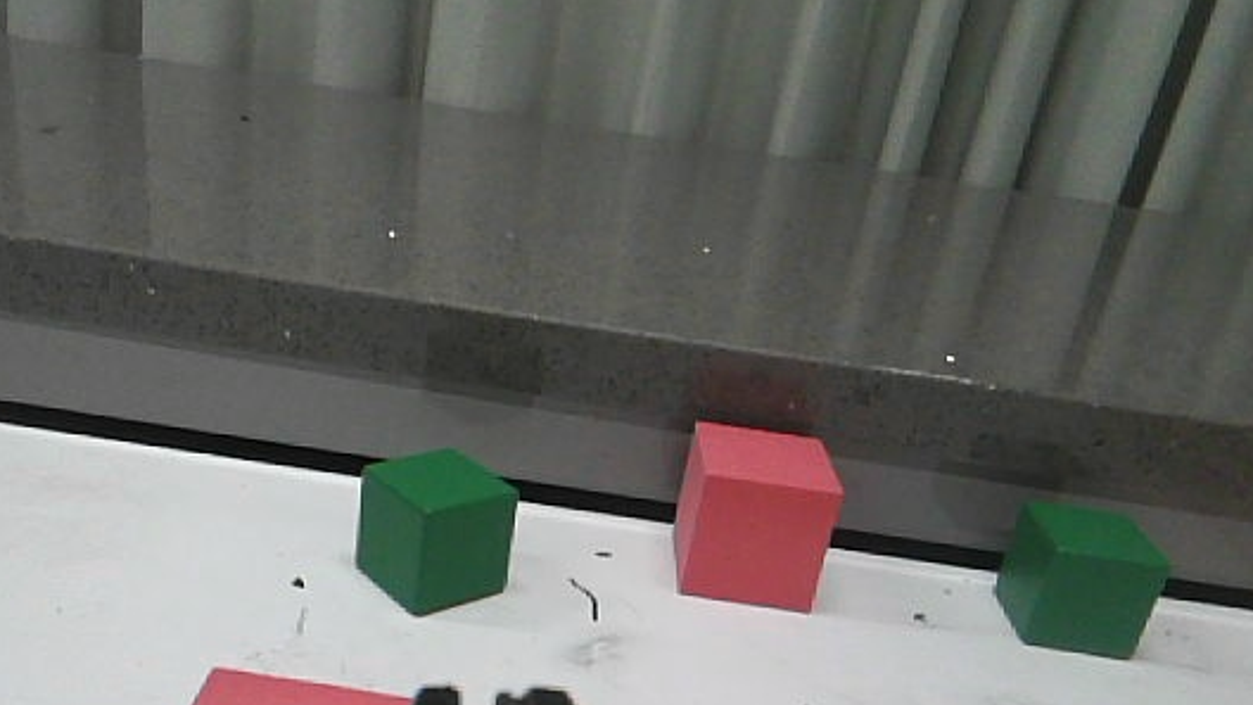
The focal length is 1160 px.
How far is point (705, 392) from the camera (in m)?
0.56
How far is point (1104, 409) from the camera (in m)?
0.54
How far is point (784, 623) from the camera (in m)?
0.51
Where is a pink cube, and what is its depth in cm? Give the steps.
Position in the image: (758, 502)
Opposite edges: (745, 602), (770, 433)
Apparent size = sqrt((770 - 745)^2 + (602 - 433)^2) = 171 px
True size ≈ 8.0 cm
Distance = focal length * true size / apparent size = 1160 * 8.0 / 171 = 54.3 cm
